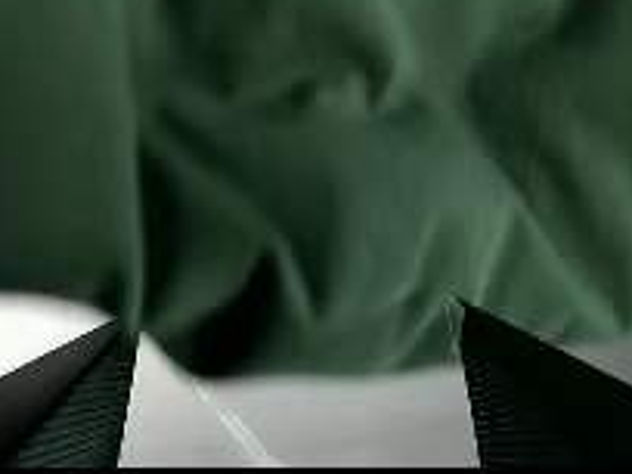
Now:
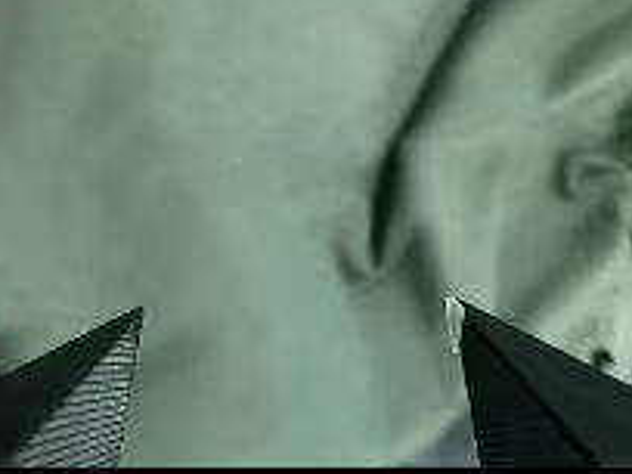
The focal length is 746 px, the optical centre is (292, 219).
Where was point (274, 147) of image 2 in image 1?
out of view
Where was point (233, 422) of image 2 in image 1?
out of view
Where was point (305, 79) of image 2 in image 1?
out of view
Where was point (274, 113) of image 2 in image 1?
out of view
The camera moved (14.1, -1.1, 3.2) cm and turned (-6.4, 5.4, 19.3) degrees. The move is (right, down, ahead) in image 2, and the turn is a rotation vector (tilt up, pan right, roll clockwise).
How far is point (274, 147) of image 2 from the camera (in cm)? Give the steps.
In image 1: out of view, so can't triangulate
Depth ~ 28.9 cm
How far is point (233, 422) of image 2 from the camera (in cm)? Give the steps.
In image 1: out of view, so can't triangulate
Depth ~ 30.2 cm
